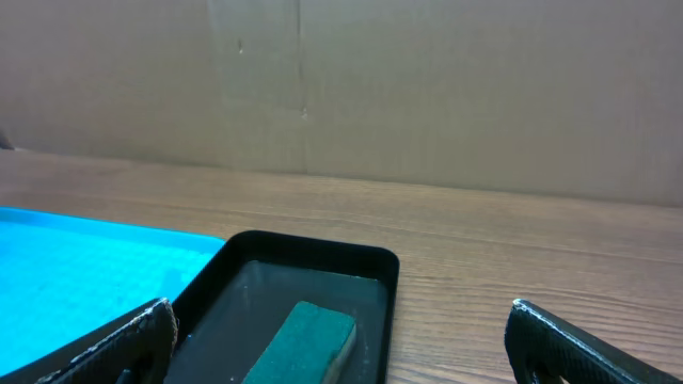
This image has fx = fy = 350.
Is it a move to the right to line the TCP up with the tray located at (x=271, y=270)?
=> No
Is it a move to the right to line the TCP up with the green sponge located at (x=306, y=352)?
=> No
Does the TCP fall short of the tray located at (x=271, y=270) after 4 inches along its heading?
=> Yes
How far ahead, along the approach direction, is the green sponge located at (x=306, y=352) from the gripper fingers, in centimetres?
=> 11.5
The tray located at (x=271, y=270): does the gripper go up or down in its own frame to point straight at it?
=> down
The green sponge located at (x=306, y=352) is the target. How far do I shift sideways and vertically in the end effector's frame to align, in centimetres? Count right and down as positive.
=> -2.5, 14.9
